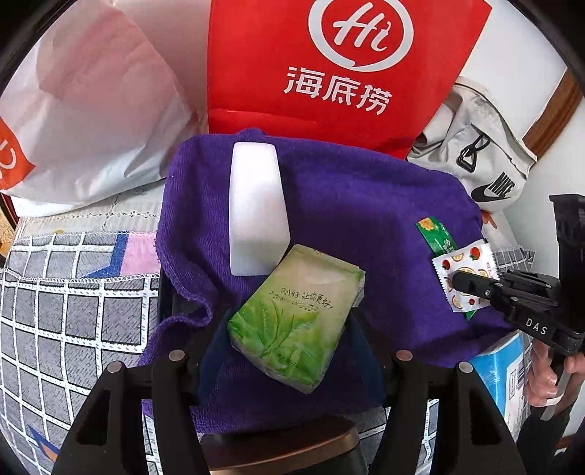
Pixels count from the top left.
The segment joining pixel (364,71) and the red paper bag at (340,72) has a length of 2.1 cm.
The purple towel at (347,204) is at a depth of 20.7 cm.
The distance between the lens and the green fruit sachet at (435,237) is 21.5 cm.
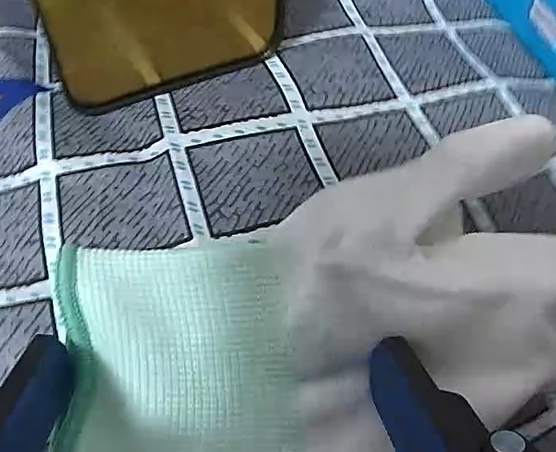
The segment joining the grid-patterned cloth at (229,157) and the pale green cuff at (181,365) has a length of 6.9 cm.
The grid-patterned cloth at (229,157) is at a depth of 15.2 cm.
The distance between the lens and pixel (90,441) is 10.2 cm.
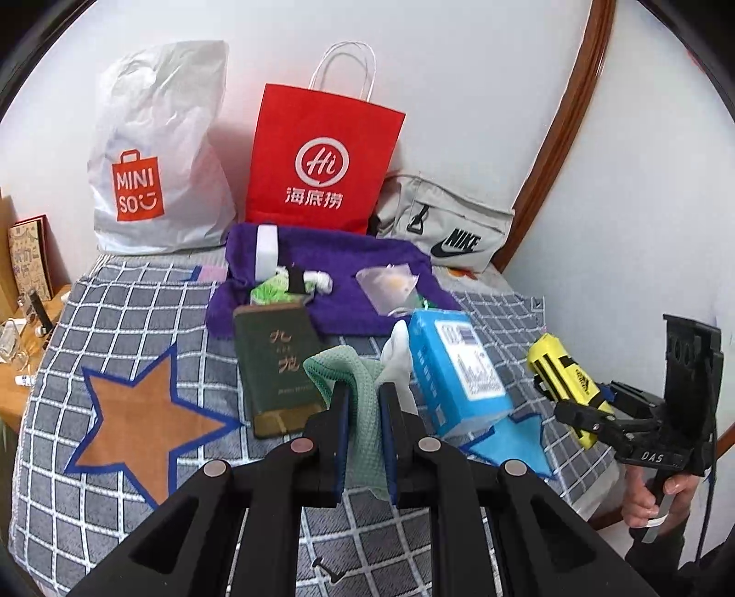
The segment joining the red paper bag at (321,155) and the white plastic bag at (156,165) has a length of 25.1 cm.
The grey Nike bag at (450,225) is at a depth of 53.3 cm.
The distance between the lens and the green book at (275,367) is 23.2 cm.
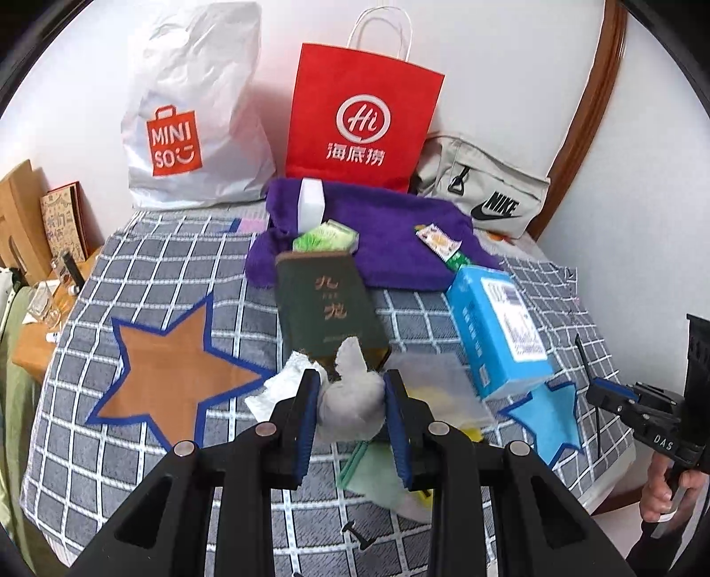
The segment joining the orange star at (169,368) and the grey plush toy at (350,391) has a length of 19.8 cm.
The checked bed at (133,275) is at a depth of 26.6 cm.
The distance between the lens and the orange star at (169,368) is 21.2 cm.
